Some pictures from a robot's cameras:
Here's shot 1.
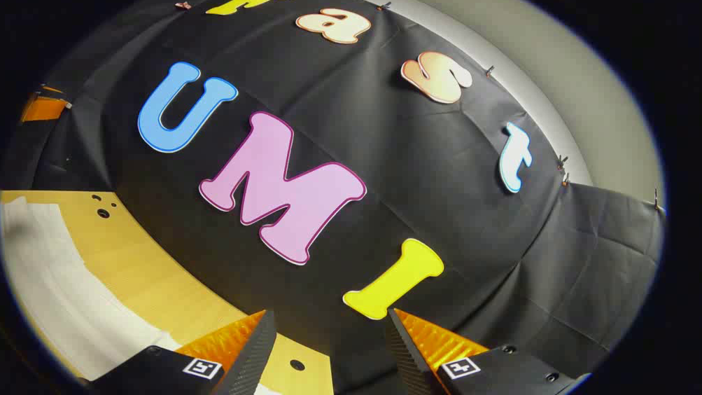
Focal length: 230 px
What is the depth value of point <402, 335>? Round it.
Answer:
10 cm
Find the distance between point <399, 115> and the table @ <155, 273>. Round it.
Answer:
91 cm
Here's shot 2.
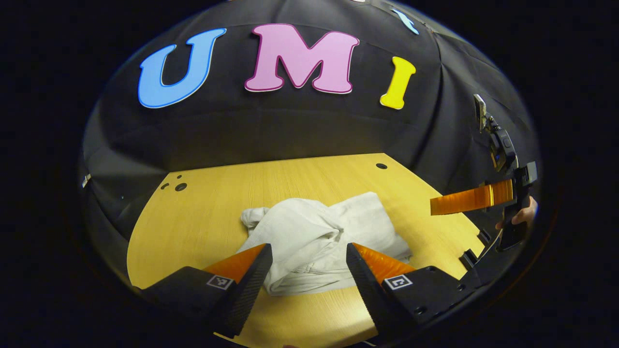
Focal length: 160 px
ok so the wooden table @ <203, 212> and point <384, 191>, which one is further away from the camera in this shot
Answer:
point <384, 191>
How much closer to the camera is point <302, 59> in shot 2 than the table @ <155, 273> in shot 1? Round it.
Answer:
15 cm
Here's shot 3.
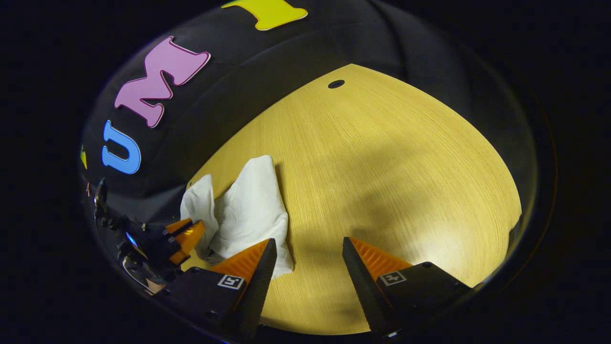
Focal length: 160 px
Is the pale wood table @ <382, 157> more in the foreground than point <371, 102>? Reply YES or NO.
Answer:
YES
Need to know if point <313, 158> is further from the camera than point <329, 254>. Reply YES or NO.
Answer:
YES
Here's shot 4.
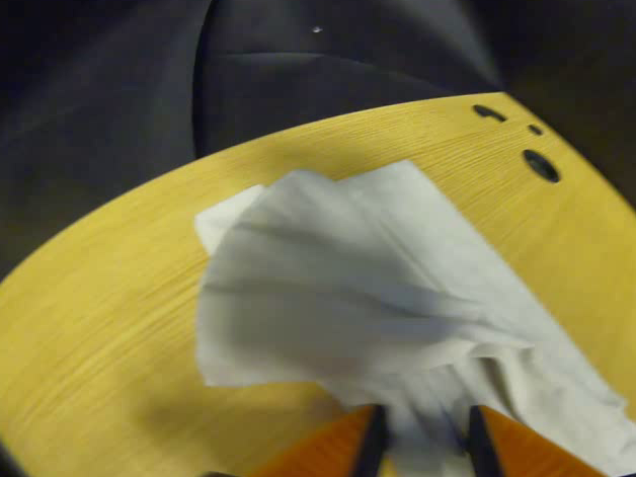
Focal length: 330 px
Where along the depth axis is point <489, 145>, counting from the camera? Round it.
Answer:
30 cm
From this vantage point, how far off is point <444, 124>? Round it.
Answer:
31 cm
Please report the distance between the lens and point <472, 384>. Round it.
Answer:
13 cm
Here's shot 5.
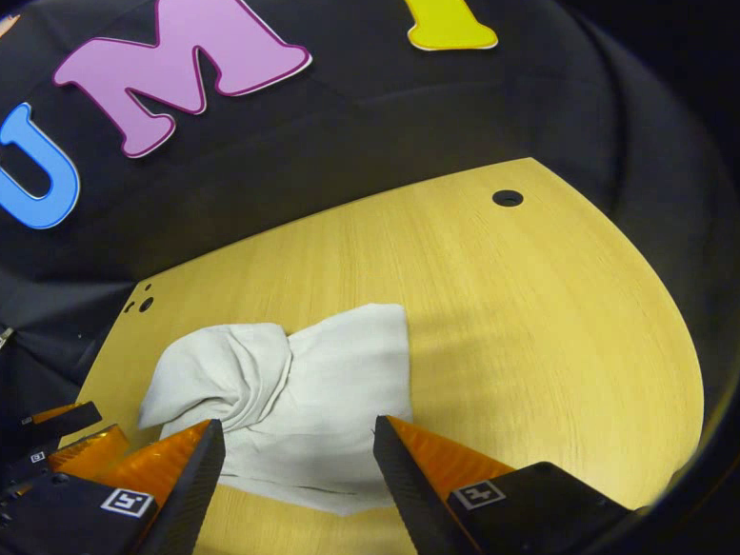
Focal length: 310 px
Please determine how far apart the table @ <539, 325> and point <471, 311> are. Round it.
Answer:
9 cm
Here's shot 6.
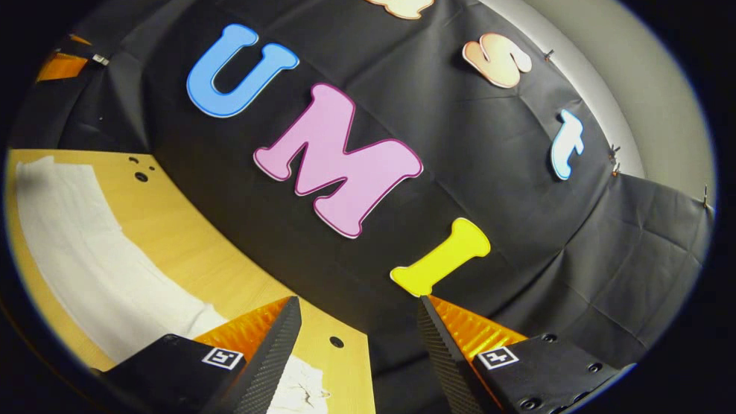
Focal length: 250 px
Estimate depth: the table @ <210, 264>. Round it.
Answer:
56 cm
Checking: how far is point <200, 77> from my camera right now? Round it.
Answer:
49 cm
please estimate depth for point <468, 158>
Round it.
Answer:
59 cm
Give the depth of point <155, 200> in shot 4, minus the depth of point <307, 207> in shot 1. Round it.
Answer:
-38 cm
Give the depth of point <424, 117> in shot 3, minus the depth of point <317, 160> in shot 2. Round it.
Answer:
-46 cm
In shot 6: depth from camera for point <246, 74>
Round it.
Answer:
53 cm
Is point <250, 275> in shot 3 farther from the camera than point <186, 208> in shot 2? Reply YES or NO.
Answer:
NO
